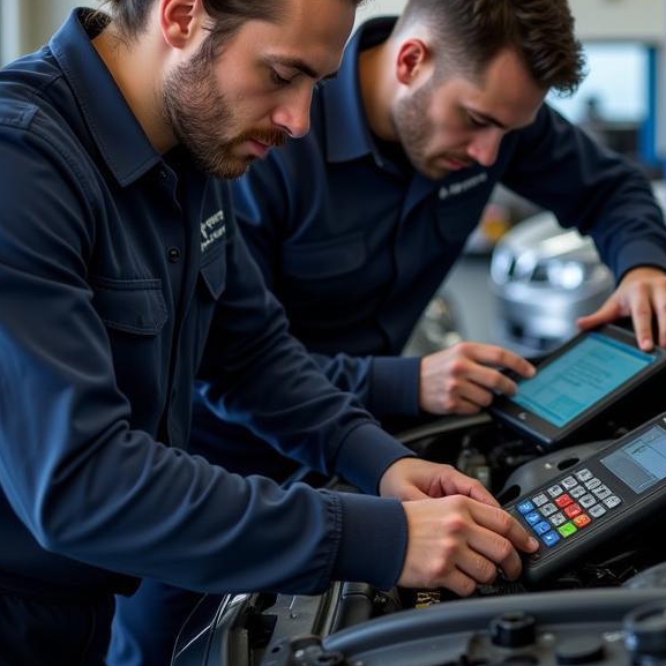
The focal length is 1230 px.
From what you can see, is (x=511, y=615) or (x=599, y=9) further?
(x=599, y=9)

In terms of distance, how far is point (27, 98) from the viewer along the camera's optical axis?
119 cm

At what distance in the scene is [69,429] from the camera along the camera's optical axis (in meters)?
1.07

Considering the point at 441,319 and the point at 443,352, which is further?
the point at 441,319

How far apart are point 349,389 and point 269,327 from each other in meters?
0.21

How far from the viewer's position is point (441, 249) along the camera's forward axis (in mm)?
2160

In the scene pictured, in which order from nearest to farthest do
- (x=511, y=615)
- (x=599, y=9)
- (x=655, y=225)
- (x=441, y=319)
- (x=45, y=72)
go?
(x=511, y=615) → (x=45, y=72) → (x=655, y=225) → (x=441, y=319) → (x=599, y=9)

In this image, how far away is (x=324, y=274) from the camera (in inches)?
79.0

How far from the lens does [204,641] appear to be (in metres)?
1.27

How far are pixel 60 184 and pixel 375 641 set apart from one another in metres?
0.50

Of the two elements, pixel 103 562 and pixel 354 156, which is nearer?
pixel 103 562

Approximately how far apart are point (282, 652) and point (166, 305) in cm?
41

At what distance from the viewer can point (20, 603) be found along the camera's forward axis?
1290 millimetres

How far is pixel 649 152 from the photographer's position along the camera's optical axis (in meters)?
13.2

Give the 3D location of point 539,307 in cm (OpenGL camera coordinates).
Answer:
(77, 9, -456)

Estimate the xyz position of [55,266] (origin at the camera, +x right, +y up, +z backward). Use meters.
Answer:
(-0.25, 0.06, -1.11)

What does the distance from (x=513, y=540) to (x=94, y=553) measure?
427 mm

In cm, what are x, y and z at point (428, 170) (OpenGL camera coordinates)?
(16, 27, -201)

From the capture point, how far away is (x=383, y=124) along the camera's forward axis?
2.02 meters

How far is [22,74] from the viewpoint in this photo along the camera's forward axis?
123 centimetres

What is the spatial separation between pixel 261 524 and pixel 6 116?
44cm

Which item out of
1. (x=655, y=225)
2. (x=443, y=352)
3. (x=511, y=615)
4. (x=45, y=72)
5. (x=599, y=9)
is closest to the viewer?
(x=511, y=615)

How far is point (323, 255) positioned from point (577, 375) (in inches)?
18.6
